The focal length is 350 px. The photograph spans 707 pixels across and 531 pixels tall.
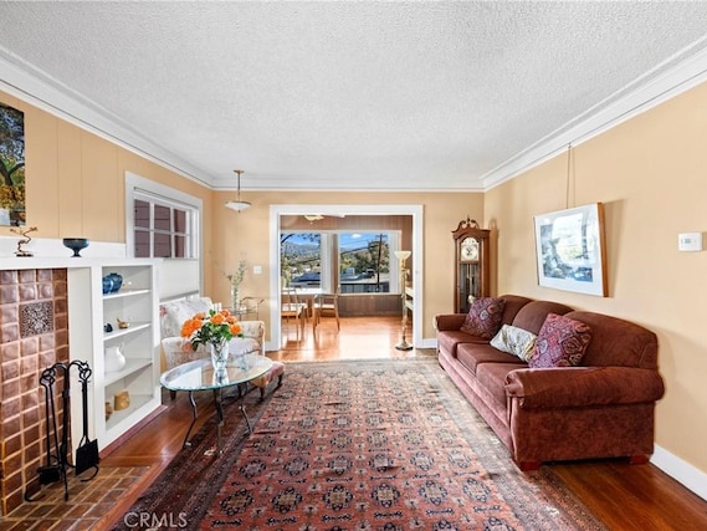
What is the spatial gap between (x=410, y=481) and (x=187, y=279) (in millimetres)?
3750

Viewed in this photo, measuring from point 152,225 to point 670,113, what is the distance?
469 cm

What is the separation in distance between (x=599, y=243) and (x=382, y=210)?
3127 mm

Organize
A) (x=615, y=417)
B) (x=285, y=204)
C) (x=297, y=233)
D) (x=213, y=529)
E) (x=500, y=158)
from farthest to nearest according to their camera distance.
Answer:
(x=297, y=233) > (x=285, y=204) > (x=500, y=158) > (x=615, y=417) > (x=213, y=529)

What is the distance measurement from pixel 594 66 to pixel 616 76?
258mm

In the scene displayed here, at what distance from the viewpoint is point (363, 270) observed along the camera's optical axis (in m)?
9.18

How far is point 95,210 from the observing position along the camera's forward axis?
295cm

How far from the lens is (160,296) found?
13.5 ft

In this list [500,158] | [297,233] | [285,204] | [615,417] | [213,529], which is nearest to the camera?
[213,529]

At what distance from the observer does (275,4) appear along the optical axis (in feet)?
5.31

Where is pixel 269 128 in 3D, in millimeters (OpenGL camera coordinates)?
(-764, 1247, -3214)

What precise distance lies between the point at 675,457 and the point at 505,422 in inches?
40.1

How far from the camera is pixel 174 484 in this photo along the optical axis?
2214 millimetres

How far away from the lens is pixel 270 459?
245cm

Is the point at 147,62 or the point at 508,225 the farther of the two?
the point at 508,225

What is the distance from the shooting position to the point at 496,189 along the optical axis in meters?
4.90

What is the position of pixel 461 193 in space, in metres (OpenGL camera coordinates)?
(1.70, 1.12, -5.36)

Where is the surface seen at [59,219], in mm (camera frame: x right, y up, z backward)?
(-2081, 326, -2561)

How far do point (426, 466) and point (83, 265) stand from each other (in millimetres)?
2673

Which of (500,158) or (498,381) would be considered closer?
(498,381)

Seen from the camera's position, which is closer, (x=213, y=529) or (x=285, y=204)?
(x=213, y=529)

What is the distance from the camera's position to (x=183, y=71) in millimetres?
2236

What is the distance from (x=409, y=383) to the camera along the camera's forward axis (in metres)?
3.84
